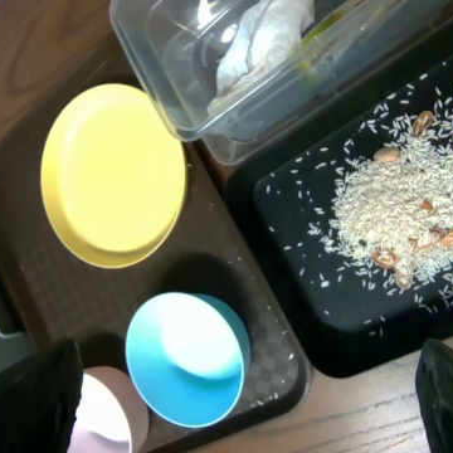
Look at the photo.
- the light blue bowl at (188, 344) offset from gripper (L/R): 5.7 centimetres left.
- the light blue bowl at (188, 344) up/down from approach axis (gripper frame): 20.5 centimetres down.
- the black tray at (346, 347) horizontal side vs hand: Right.
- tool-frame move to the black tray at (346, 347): 8.6 centimetres right; 16.8 centimetres down; 20.1 centimetres forward.
